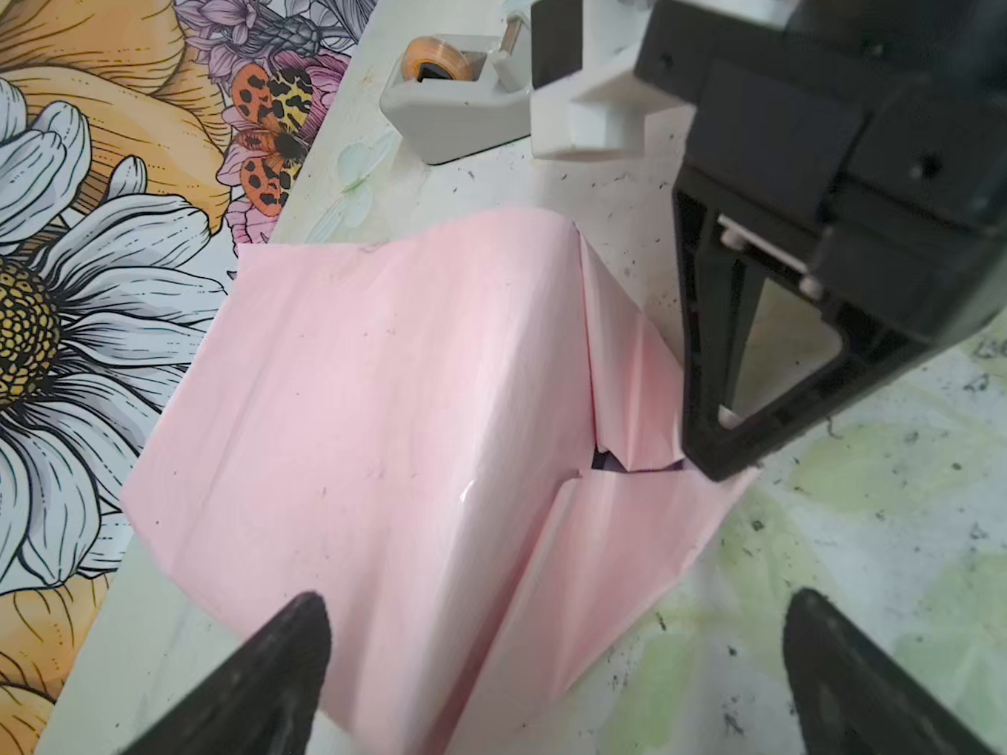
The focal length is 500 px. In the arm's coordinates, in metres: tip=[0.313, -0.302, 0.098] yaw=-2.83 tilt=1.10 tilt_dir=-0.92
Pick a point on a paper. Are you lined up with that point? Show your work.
Paper: pixel (367, 412)
Going straight down, the gripper lands at: (702, 635)
Offset right in the picture ≈ -0.066 m
Offset up in the picture ≈ 0.056 m
Picture right, in the arm's axes = (cos(yaw), sin(yaw)) = (cos(-2.83), sin(-2.83)) = (-0.952, -0.307)
Picture up, in the arm's axes = (-sin(yaw), cos(yaw)) = (0.307, -0.952)
Move = offset right · picture right + offset up · picture up = -0.066 · (-0.952, -0.307) + 0.056 · (0.307, -0.952) = (0.080, -0.033) m
Goal = tip + move = (0.313, -0.302) + (0.080, -0.033) = (0.393, -0.335) m
Distance to move = √(0.080² + (-0.033)²) = 0.087 m
Lined up (within 0.02 m)? 0.087 ≥ 0.02, so no
